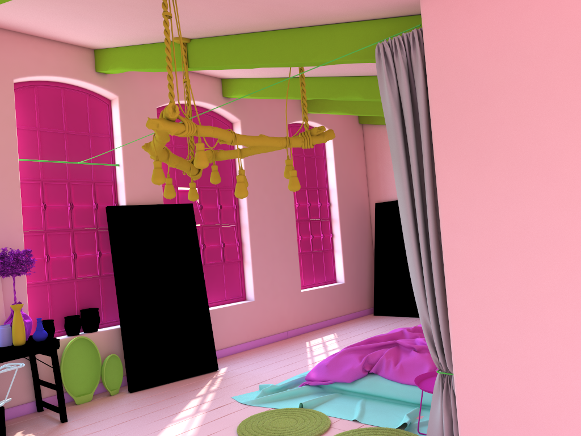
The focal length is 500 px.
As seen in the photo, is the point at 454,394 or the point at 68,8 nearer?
the point at 454,394

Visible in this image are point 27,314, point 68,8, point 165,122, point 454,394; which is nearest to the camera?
point 454,394

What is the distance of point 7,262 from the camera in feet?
16.1

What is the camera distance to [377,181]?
10.1 m

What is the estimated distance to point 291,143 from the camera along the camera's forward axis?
13.5ft

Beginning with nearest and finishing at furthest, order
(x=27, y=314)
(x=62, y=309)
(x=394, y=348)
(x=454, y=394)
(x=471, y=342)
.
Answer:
(x=471, y=342), (x=454, y=394), (x=394, y=348), (x=27, y=314), (x=62, y=309)

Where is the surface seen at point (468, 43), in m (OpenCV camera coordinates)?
(0.94, -0.95, 2.66)

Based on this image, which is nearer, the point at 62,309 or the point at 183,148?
the point at 62,309

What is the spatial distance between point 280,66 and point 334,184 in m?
5.48

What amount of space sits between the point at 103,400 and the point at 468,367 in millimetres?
4321

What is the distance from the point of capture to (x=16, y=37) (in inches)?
218

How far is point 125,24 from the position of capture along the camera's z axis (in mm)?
4534

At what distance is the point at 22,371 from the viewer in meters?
5.31

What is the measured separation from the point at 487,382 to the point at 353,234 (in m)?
7.19

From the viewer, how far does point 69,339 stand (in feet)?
18.7

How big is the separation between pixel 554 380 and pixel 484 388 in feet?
1.19

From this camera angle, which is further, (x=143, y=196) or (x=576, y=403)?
(x=143, y=196)

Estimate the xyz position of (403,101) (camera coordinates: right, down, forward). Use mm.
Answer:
(675, -734, 3017)

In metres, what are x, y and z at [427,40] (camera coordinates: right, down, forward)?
(0.77, -1.03, 2.83)

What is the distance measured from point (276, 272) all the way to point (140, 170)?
279 cm

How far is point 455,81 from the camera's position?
2723 mm

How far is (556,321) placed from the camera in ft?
7.93

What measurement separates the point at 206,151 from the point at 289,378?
2844 millimetres
